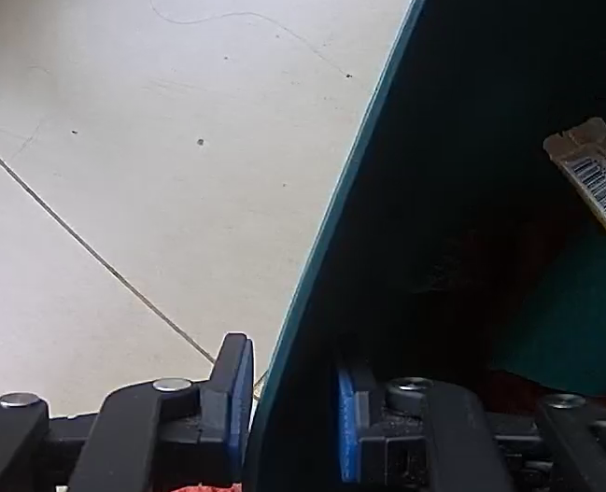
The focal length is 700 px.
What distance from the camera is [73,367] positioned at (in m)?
0.455

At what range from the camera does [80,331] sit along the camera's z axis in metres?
0.462

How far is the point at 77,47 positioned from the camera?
0.523 metres

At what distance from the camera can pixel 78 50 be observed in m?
0.522

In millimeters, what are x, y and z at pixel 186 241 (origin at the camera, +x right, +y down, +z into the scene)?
(-78, -3, 471)

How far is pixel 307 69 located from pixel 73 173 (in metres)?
0.186

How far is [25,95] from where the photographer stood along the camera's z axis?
20.30 inches

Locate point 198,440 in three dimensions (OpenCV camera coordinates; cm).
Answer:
(-1.7, 3.1, 10.9)

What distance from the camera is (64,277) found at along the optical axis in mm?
473

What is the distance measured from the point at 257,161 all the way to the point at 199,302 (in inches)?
4.09

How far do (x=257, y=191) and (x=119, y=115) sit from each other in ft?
0.402

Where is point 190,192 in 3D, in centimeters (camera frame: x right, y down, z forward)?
(-7.7, -3.6, 47.9)

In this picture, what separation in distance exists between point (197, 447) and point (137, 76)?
1.455 feet

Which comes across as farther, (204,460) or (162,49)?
(162,49)

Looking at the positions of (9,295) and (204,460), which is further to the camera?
(9,295)

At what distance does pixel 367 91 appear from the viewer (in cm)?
48.6

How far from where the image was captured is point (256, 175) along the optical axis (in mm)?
478

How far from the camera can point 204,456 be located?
110mm
